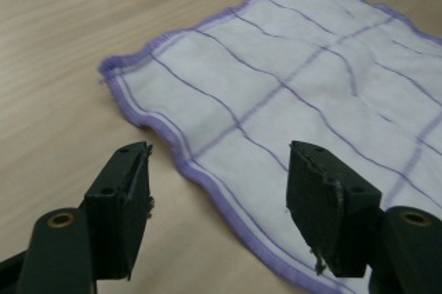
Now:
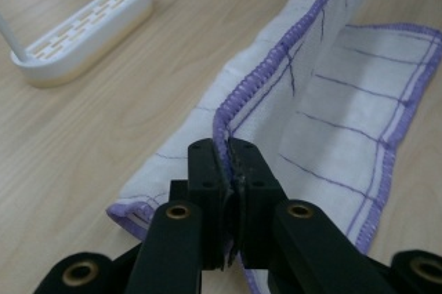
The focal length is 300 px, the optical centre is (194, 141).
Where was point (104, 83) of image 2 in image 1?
[185, 5]
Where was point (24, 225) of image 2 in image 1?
[76, 112]
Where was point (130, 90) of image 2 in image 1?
[212, 21]
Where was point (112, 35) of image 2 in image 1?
out of view
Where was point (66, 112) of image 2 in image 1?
[141, 19]
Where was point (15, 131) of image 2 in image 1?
[82, 19]
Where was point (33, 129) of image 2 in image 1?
[102, 23]
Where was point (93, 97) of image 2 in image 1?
[171, 14]
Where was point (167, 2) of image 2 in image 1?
out of view
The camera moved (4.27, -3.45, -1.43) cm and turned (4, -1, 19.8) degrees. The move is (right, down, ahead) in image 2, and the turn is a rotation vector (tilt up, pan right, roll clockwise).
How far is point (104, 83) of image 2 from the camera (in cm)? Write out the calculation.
Same point in image 1: (185, 5)
Lens distortion: small
With the camera's turn undone = (185, 5) rotated by (-4, 1, -19.8) degrees = (150, 39)
Shift in x = 150 - 104 = 46 px
Pixels from centre = 150 - 194 = -44 px
Depth = (focal length · move right - pixels from centre · move ahead) / shift = (300 · 4.27 - (-44) · (-1.43)) / 46 = (1281 - 62.92) / 46 = 1218.08 / 46 = 26.5 cm
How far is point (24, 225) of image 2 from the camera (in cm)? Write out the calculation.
Same point in image 1: (76, 112)
Lens distortion: small
With the camera's turn undone = (76, 112) rotated by (-4, 1, -19.8) degrees = (83, 173)
Shift in x = 83 - 24 = 59 px
Pixels from centre = 83 - 194 = -111 px
Depth = (focal length · move right - pixels from centre · move ahead) / shift = (300 · 4.27 - (-111) · (-1.43)) / 59 = (1281 - 158.73) / 59 = 1122.27 / 59 = 19.0 cm
